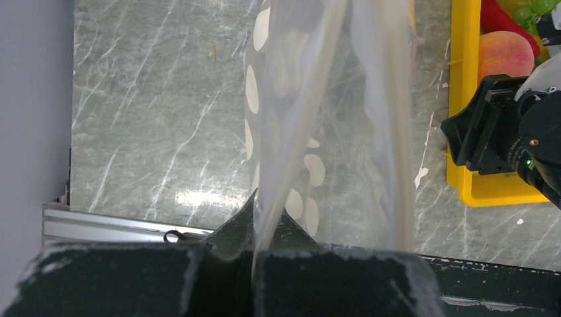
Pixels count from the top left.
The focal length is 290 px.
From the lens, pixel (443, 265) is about 44.2 cm away.
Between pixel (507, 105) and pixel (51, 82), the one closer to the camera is pixel (507, 105).
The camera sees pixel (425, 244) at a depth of 43.7 cm.
